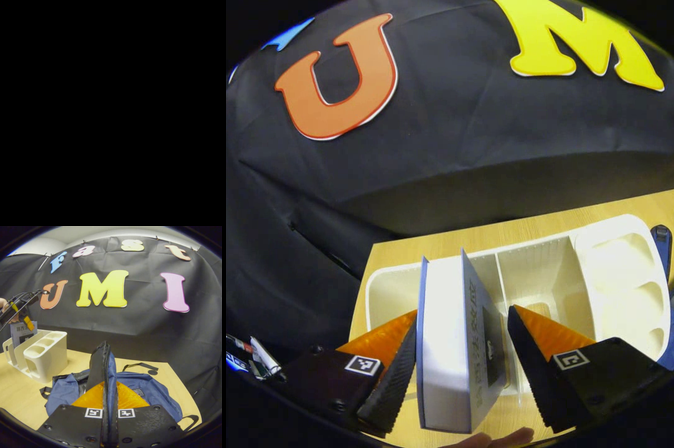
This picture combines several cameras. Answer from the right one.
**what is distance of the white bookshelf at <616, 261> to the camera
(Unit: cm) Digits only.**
15.0

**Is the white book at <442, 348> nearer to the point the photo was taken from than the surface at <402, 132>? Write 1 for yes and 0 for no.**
1

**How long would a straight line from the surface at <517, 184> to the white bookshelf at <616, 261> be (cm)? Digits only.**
24.9

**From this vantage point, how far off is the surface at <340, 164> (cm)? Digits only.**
35.3

